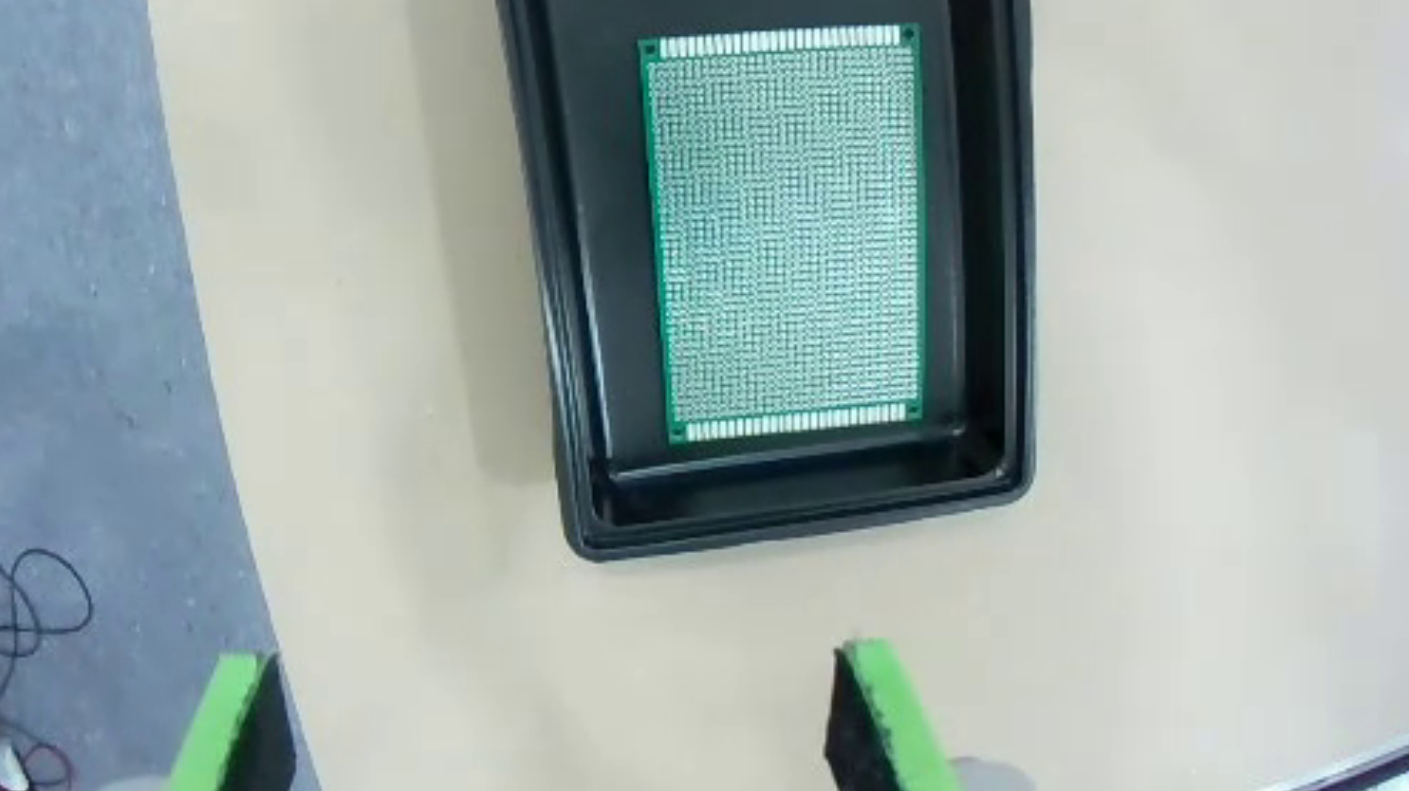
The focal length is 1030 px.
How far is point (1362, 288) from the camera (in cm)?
29.0
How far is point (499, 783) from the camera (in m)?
0.357
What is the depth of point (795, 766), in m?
0.353
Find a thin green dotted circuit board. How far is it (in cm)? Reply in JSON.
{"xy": [781, 135], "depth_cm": 28.0}
